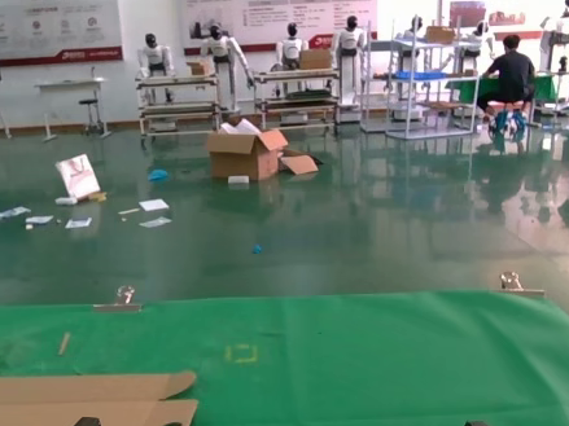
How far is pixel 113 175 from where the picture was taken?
15.503 ft

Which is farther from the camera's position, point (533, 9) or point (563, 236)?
point (533, 9)

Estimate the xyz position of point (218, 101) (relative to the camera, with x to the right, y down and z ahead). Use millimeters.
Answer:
(-832, -1392, 6317)

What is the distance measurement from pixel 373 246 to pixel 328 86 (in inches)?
155.93

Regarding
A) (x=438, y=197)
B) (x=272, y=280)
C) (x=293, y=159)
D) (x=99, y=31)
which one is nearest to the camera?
(x=272, y=280)

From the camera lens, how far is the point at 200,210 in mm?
3874

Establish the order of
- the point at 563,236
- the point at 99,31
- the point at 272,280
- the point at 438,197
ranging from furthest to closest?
1. the point at 99,31
2. the point at 438,197
3. the point at 563,236
4. the point at 272,280

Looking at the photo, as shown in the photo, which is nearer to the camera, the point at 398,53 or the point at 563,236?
the point at 563,236

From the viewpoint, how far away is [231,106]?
6.520 meters

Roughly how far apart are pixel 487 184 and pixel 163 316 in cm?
435.9

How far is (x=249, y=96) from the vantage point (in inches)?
263.51

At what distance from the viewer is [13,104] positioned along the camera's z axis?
629.4 centimetres

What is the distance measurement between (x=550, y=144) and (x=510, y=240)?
297.1 centimetres

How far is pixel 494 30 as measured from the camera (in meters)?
6.296

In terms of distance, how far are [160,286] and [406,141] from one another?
13.551ft

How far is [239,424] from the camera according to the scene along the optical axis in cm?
50.6

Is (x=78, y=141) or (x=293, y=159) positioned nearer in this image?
(x=293, y=159)

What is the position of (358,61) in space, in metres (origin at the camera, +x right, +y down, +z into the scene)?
(0.951, -1.975, 6.690)

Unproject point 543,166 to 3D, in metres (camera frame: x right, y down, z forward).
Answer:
(2.542, -0.459, 5.142)

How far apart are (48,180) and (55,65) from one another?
7.772 ft

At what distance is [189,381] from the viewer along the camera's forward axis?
0.558 metres

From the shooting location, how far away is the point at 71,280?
2719mm

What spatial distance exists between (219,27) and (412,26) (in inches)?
92.41
